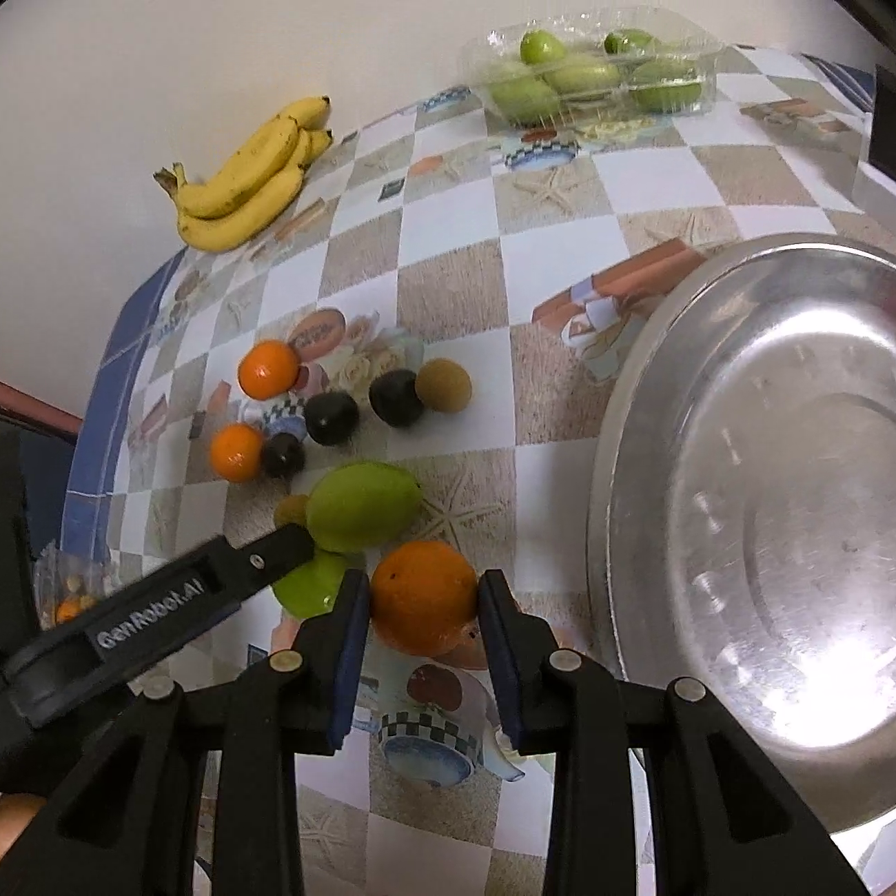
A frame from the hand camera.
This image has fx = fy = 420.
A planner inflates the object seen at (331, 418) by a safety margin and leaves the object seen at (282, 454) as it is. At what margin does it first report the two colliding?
18 millimetres
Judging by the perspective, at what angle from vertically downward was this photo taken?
31 deg
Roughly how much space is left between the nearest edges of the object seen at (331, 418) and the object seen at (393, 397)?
18 millimetres
